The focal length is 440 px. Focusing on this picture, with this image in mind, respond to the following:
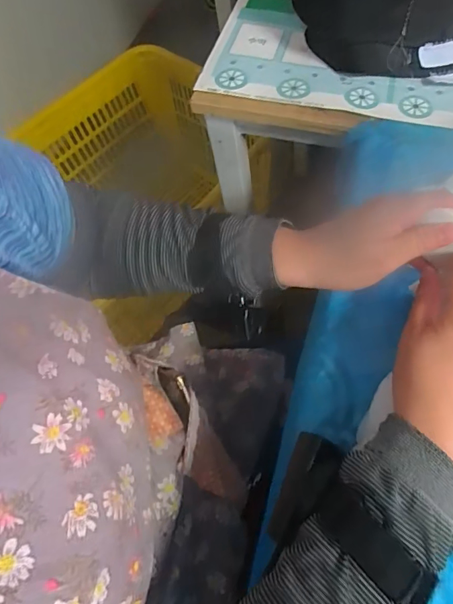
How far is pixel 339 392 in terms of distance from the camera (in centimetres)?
35.8

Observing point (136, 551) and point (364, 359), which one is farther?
point (364, 359)

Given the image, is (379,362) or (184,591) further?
(184,591)

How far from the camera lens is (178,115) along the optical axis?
1373mm

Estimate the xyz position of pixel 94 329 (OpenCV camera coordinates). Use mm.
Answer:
(-85, 16, 317)

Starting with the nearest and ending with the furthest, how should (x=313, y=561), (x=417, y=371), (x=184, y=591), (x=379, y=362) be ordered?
(x=313, y=561)
(x=417, y=371)
(x=379, y=362)
(x=184, y=591)

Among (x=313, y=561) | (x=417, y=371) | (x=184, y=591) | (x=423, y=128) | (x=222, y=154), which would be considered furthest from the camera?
(x=222, y=154)

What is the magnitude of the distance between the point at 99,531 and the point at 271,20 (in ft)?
2.065

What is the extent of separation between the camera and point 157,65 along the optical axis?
4.019ft

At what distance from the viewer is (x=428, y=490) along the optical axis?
0.249 meters

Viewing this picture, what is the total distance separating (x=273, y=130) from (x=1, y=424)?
46.3cm

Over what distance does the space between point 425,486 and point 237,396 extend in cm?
33.7

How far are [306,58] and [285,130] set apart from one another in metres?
0.112

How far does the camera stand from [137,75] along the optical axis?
123.7 cm

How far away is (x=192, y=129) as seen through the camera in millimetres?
1429

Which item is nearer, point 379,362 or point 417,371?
point 417,371

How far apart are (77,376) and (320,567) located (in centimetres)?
17.4

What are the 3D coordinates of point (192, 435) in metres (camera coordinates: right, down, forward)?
(-0.027, 0.126, 0.450)

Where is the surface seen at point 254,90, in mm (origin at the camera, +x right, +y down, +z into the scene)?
(38, -269, 529)

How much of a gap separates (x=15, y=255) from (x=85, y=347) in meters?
0.068

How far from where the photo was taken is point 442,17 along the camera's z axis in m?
0.490

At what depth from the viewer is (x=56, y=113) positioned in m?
1.154

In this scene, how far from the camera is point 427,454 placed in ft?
0.843
